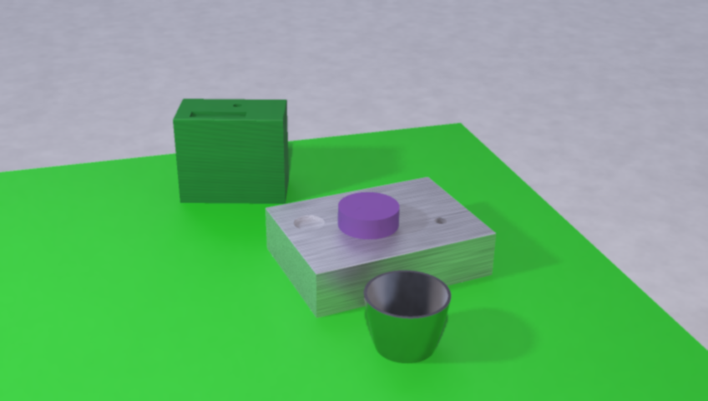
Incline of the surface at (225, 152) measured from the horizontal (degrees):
90
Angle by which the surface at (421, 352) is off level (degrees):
77
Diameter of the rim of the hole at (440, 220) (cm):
0.9
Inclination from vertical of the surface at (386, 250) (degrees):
90
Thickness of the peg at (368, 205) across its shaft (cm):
4.4
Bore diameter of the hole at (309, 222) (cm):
2.2
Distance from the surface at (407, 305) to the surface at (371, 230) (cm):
6.4
